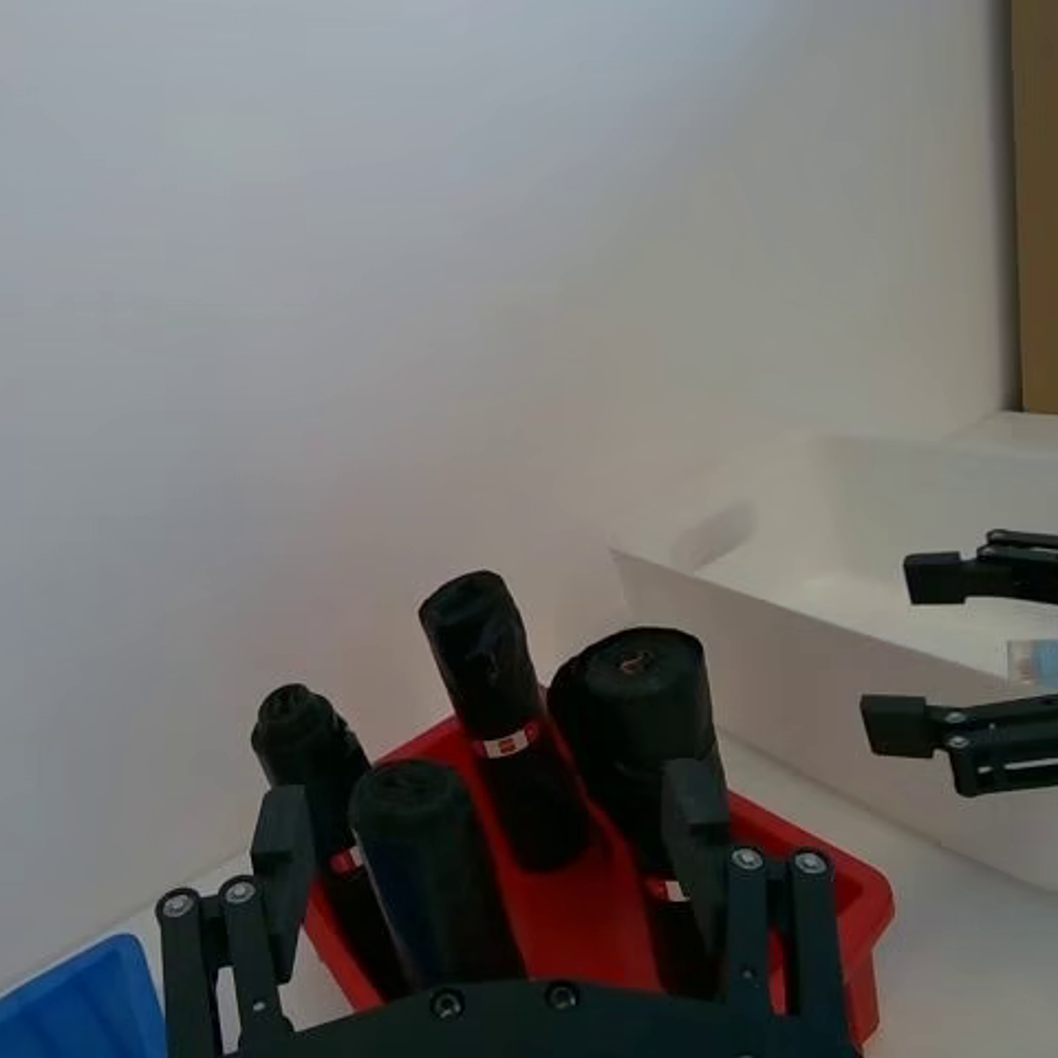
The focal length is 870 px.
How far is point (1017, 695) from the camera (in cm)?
31.9
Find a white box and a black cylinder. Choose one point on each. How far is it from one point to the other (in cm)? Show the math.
White box: pixel (772, 560), depth ≈ 61.5 cm
Black cylinder: pixel (415, 825), depth ≈ 26.9 cm
Offset across the image ≈ 24.7 cm
Depth offset = 61.5 - 26.9 = 34.6 cm
Straight-line distance = √(offset across the image² + depth offset²) = √(24.7² + 34.6²) = 42.5 cm
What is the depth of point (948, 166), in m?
0.736
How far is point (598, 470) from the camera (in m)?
0.619
